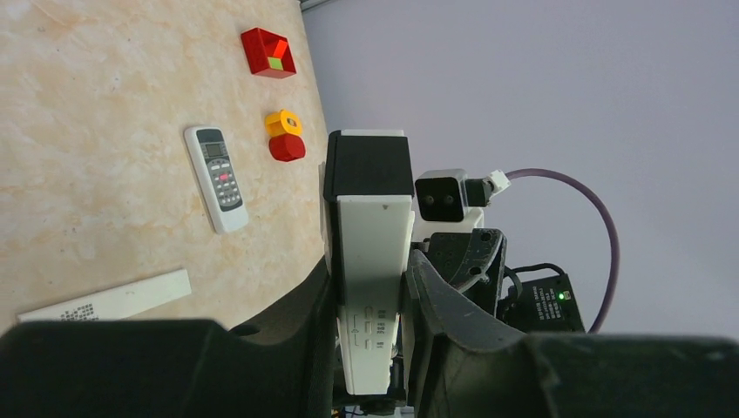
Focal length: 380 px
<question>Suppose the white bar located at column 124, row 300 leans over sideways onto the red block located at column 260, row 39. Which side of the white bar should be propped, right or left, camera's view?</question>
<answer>right</answer>
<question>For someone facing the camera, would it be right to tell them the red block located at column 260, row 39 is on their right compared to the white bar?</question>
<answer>no</answer>
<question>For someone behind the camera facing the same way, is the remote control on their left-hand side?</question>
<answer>yes</answer>
